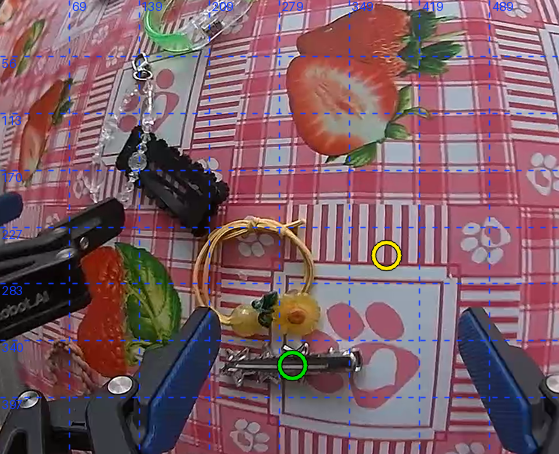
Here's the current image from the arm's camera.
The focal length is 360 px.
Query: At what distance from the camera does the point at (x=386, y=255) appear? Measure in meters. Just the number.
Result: 0.137
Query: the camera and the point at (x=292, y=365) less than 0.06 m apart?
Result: No.
